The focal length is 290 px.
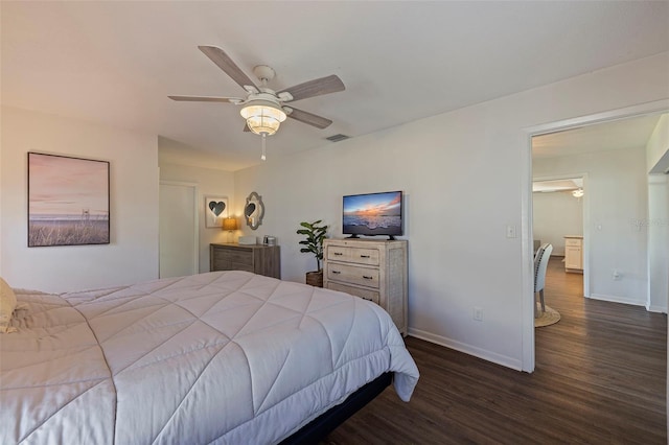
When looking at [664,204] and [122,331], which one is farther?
[664,204]

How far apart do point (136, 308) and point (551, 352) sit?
137 inches

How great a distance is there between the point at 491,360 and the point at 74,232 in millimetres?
4337

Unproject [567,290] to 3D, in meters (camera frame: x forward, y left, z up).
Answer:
(5.23, -4.18, -1.23)

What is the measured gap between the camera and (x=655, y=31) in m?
1.74

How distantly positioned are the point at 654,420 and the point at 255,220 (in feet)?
17.0

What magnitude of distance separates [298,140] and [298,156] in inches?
25.6

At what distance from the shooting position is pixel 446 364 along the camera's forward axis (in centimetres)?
262

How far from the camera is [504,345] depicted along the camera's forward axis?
8.57ft

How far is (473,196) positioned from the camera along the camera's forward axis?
2824 mm

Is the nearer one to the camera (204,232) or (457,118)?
(457,118)

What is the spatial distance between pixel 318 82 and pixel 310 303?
134 cm

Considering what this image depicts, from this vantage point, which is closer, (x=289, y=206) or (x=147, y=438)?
(x=147, y=438)

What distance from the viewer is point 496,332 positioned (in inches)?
105

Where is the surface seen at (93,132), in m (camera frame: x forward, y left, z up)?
(3.20, 2.65, 0.99)

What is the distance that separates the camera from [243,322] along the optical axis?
1.39m

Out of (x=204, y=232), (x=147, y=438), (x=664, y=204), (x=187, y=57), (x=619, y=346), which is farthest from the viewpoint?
(x=204, y=232)

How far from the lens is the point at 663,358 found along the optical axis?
262cm

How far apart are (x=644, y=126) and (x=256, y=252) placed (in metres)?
5.37

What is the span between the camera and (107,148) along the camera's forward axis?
129 inches

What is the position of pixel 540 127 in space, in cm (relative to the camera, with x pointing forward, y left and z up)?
(243, -172, 79)

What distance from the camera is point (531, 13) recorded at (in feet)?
5.19

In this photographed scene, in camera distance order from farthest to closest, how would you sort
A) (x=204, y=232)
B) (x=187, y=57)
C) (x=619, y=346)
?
1. (x=204, y=232)
2. (x=619, y=346)
3. (x=187, y=57)
